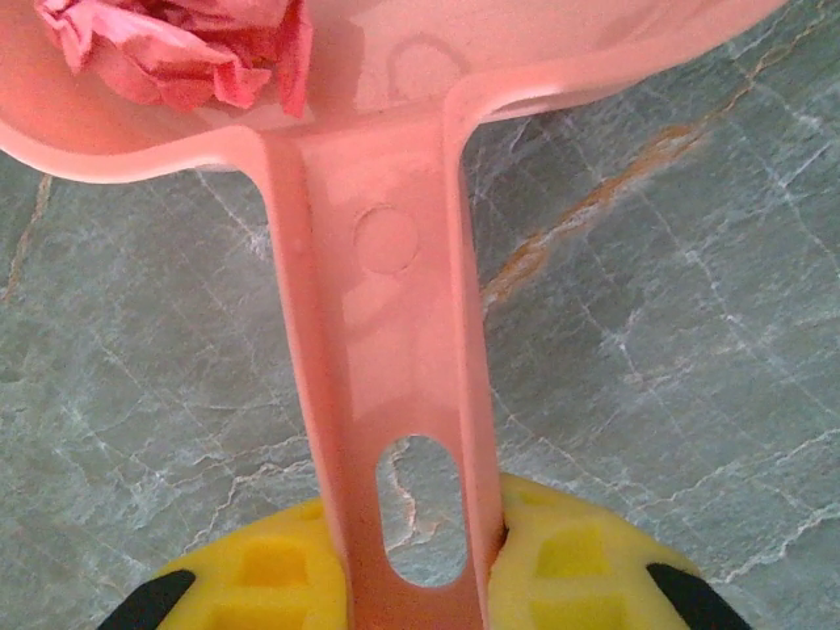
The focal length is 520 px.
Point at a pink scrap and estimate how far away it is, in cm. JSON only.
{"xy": [171, 53], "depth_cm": 8.1}
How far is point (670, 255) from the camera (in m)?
0.099
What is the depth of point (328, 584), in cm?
6.3
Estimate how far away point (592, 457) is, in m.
0.113
